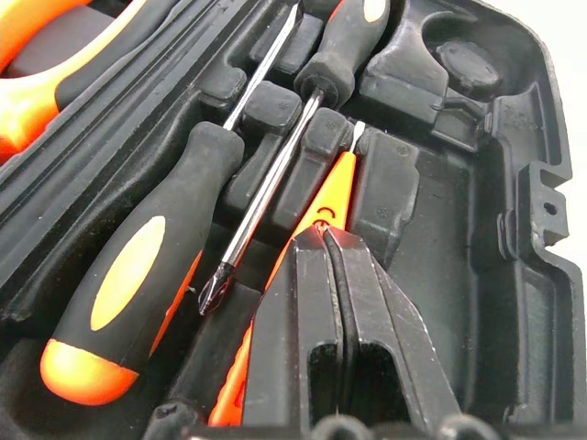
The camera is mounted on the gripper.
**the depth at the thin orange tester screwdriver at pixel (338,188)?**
about 11.4 cm

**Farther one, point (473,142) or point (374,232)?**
point (473,142)

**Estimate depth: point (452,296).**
about 12.0 cm

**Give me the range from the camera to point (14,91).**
about 10.2 cm

